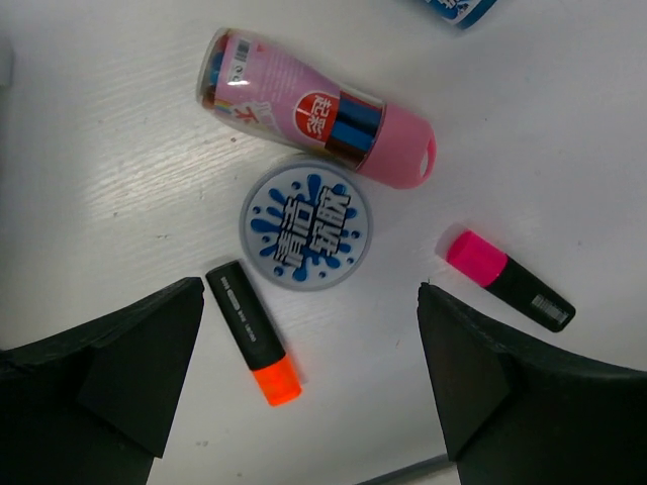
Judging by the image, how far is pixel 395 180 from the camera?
21.9 cm

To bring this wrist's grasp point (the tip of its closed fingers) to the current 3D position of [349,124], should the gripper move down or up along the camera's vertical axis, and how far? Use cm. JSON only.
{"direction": "up", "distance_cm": 7.9}

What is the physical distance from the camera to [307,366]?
0.284 m

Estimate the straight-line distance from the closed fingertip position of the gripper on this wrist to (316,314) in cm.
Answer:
12.8

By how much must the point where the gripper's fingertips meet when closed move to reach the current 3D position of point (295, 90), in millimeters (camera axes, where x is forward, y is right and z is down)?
(48, -8, -94)

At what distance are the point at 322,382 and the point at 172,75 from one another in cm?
22.4

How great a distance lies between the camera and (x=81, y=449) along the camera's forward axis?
0.078m

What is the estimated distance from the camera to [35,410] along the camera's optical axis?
0.065m

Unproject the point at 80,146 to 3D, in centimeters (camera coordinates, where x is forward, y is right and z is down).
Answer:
(23.4, -14.5, -6.0)

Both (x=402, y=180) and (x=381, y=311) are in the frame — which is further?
(x=381, y=311)

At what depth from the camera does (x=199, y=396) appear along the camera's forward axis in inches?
11.17

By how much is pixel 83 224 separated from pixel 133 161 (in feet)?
0.172

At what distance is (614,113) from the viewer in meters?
0.253

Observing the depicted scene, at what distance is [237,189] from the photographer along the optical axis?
0.248 meters

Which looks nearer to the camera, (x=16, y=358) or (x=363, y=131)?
(x=16, y=358)

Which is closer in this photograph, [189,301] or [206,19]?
[189,301]

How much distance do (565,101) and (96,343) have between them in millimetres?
283

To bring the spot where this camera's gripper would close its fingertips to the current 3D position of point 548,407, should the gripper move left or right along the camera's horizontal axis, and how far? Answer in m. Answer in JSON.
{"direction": "right", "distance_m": 0.042}

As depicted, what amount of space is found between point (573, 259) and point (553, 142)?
0.084 m

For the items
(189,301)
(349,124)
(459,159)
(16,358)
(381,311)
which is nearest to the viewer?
(16,358)

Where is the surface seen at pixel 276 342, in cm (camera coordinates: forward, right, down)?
(26.5, -3.1, 6.4)

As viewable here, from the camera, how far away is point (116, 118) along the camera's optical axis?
0.232m

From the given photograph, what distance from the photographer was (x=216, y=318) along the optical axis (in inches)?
10.59

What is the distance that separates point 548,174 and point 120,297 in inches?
11.56

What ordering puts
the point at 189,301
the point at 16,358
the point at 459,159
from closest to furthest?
the point at 16,358 < the point at 189,301 < the point at 459,159

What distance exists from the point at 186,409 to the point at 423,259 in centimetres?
20.0

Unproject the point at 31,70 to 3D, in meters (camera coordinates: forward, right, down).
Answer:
(0.222, -0.165, -0.099)
